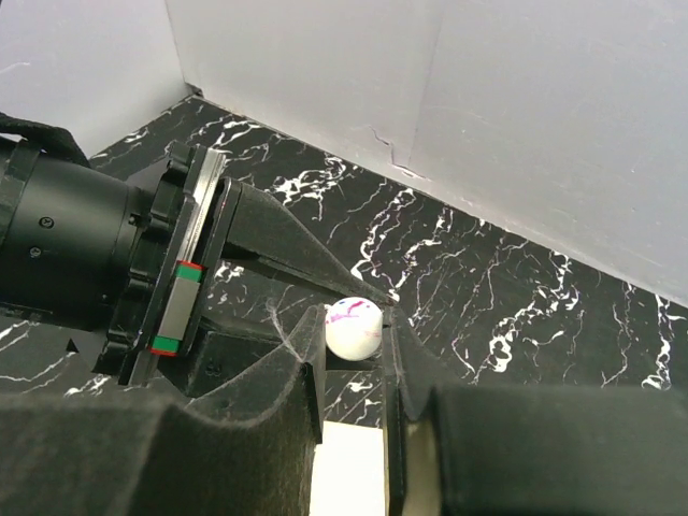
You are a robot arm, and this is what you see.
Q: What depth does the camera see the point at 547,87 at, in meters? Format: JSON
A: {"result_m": 0.48}
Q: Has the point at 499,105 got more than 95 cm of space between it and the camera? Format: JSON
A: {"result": false}
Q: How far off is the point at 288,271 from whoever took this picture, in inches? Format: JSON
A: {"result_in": 7}
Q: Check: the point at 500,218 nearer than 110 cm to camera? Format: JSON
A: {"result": true}
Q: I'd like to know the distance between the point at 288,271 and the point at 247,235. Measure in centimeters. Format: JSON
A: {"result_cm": 2}
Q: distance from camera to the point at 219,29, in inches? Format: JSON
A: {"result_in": 26}
